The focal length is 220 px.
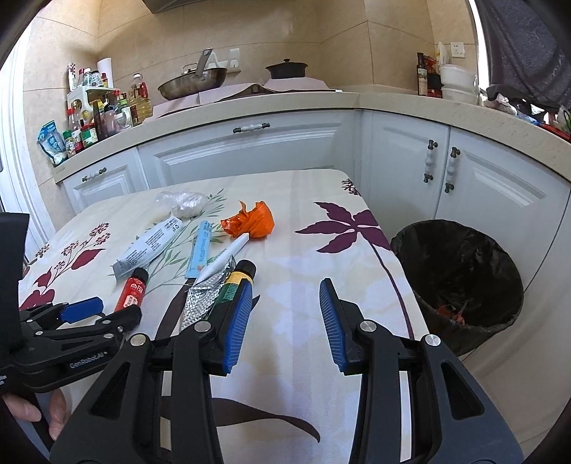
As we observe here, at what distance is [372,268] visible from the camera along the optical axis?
0.654 feet

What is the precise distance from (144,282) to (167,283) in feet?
0.09

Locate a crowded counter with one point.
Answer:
[107,117]

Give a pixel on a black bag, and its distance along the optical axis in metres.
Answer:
[460,281], 0.364 metres

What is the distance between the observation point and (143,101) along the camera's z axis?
71.2cm

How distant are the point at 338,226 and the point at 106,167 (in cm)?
77.2

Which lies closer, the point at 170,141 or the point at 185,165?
the point at 170,141

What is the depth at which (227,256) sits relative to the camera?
21.8 centimetres

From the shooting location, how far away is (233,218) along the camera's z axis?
0.836 feet

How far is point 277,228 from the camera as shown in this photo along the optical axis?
0.905 feet

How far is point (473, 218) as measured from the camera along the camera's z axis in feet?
1.26

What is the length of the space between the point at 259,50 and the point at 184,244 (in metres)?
1.20

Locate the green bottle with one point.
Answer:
(237, 278)

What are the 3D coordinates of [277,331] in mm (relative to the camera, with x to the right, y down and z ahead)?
(-7, 77, 156)

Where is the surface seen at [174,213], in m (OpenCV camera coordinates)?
(-0.173, -0.026, 0.308)

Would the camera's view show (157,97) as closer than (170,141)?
No

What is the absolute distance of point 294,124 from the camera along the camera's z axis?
2.238ft

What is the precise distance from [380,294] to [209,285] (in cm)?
15.0

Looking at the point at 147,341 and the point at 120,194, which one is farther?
the point at 120,194

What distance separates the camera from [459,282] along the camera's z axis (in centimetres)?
36.6
